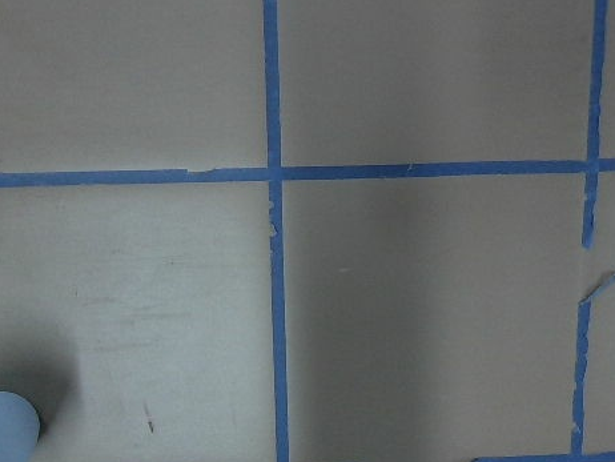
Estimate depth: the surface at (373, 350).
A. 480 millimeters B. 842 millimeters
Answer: A.
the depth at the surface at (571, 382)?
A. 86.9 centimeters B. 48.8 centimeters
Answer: B.
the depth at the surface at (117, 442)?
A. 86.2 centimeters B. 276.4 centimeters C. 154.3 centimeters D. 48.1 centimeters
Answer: D.
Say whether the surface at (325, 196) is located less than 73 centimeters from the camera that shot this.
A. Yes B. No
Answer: A.
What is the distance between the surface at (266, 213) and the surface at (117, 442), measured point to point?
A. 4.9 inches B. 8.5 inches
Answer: B.
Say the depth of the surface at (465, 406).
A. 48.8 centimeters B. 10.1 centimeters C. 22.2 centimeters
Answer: A.
